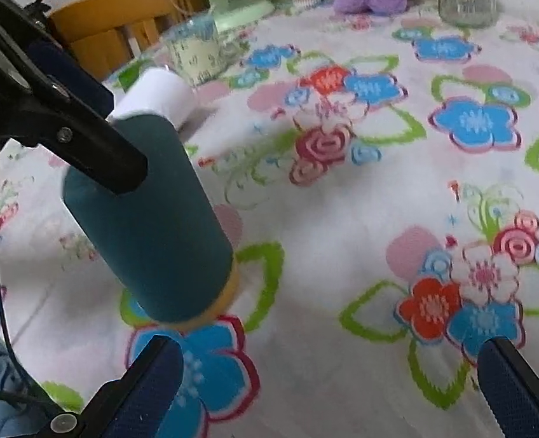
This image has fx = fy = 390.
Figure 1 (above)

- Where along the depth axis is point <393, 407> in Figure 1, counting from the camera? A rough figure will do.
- Roughly 156 millimetres
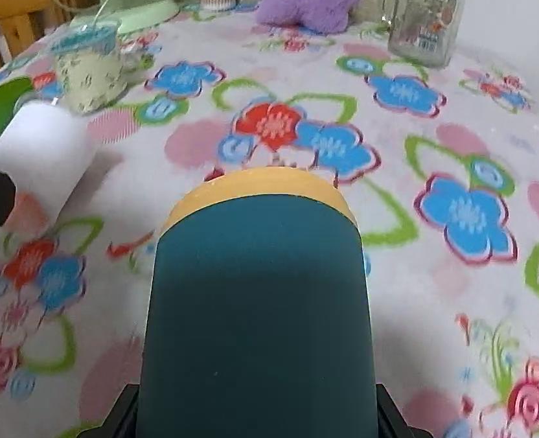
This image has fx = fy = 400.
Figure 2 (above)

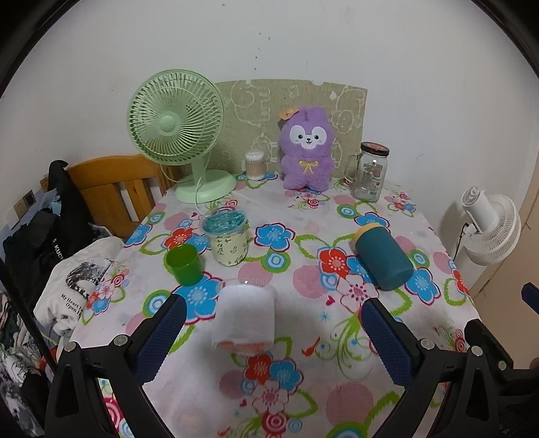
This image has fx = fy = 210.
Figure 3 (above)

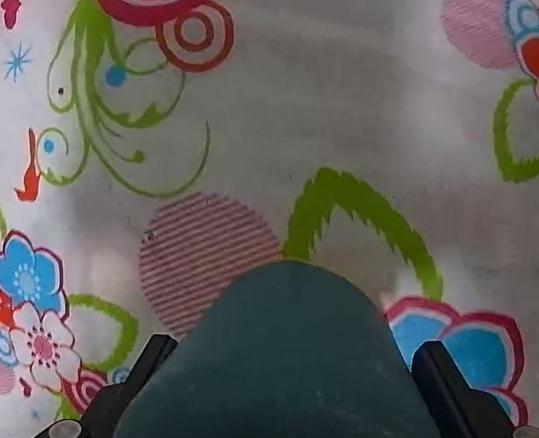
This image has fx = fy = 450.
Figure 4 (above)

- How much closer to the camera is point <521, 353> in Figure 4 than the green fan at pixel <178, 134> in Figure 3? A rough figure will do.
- 213 millimetres
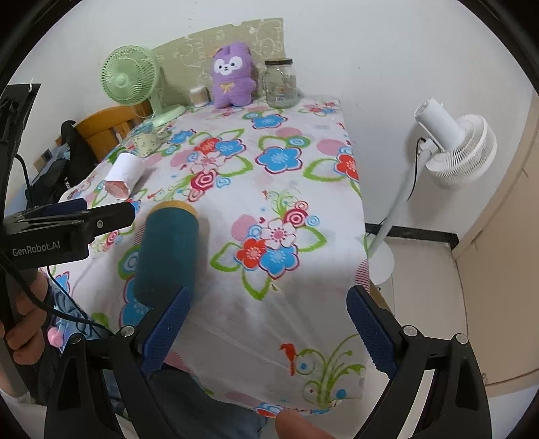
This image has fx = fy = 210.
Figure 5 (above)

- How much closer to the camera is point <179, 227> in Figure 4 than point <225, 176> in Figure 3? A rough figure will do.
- 413 millimetres
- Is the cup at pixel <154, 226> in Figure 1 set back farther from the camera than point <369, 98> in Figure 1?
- No
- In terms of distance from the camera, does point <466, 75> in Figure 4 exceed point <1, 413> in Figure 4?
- No
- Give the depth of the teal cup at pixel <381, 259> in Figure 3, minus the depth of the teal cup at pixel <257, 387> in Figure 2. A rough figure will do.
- 203 millimetres
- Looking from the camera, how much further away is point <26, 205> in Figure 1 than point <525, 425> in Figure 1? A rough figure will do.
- Roughly 315 millimetres
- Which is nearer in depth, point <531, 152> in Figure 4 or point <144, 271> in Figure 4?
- Point <531, 152> in Figure 4
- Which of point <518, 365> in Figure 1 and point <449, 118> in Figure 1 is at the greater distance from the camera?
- Point <449, 118> in Figure 1
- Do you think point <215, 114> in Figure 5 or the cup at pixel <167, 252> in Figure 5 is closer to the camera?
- The cup at pixel <167, 252> in Figure 5
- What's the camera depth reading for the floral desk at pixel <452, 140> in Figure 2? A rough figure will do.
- Roughly 324 millimetres
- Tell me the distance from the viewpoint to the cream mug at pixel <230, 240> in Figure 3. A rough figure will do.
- Roughly 307 millimetres
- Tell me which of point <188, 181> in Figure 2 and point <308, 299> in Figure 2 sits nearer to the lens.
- Point <308, 299> in Figure 2
